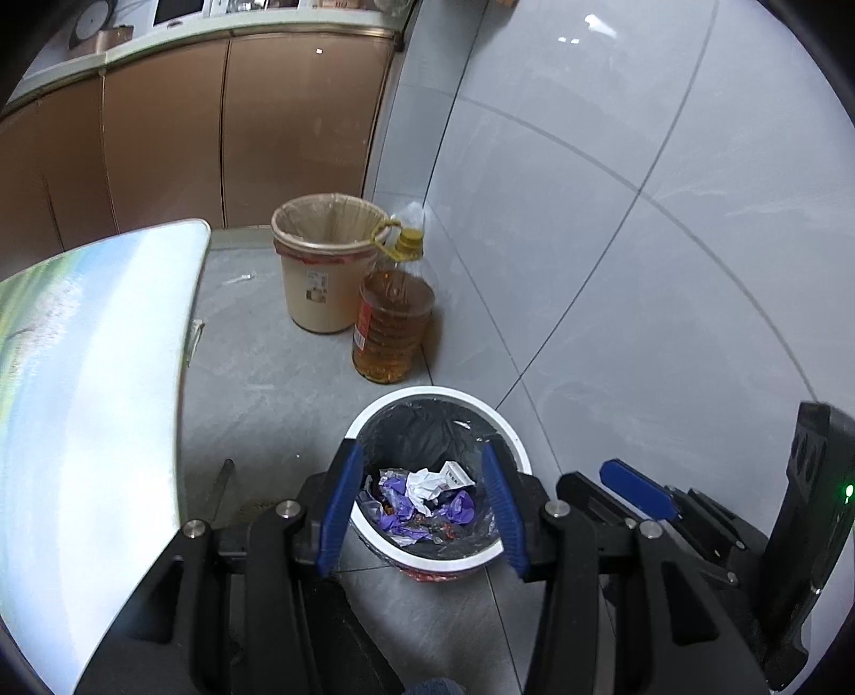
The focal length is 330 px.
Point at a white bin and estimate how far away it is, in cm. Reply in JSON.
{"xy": [513, 436], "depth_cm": 43.3}
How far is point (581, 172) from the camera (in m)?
0.31
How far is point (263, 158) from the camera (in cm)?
74.1
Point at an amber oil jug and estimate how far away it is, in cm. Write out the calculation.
Position in the image: (393, 326)
Endpoints: (359, 300), (431, 310)
Size in the image = √((431 - 359)² + (310 - 300)²) = 73 px
True size ≈ 14.0 cm
Distance from the camera = focal length · true size / size in the image = 330 · 14.0 / 73 = 63.3 cm
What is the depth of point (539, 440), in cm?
41.6
